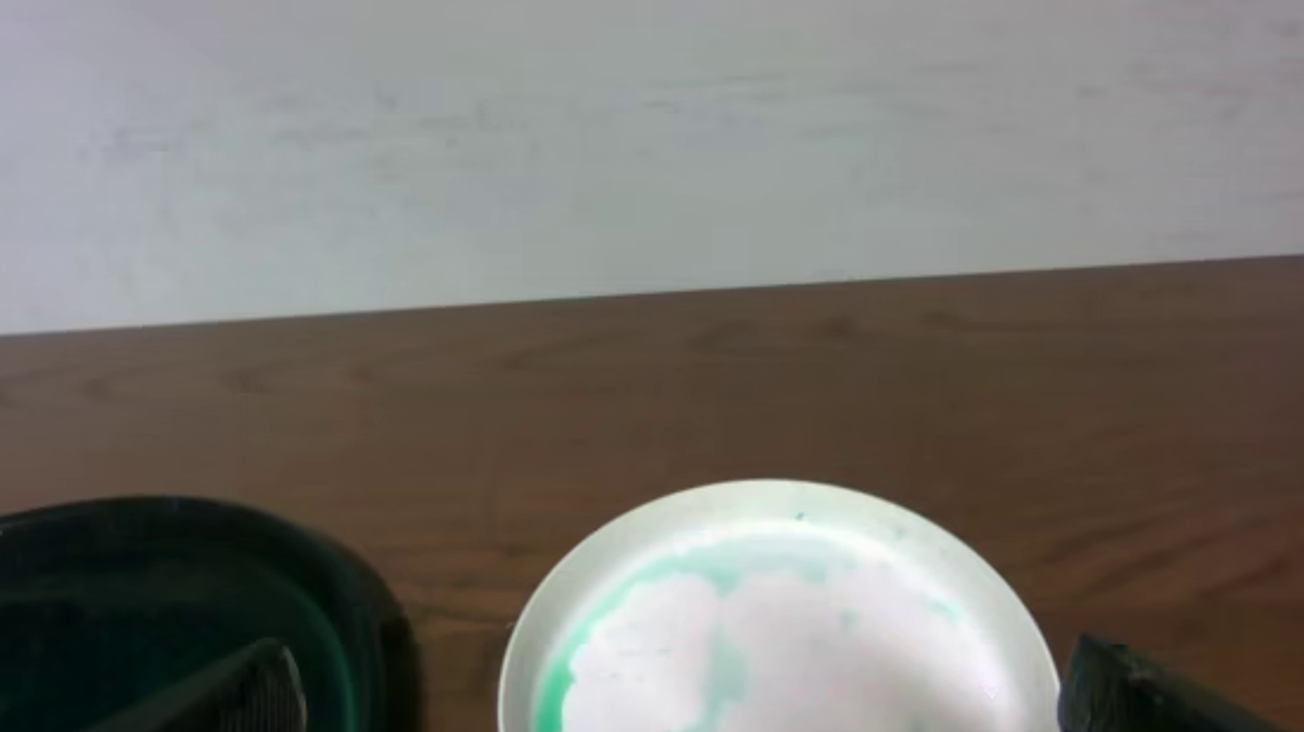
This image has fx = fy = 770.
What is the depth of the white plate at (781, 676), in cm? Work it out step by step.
Real size ≈ 19.3 cm
Opposite edges: (503, 666), (1053, 666)
Apparent size = 1053 - 503 = 550 px
Distance from the camera = focal length × real size / apparent size = 770 × 19.3 / 550 = 27.0 cm
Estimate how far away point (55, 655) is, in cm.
33.6
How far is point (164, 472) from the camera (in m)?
0.465
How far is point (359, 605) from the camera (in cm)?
33.1
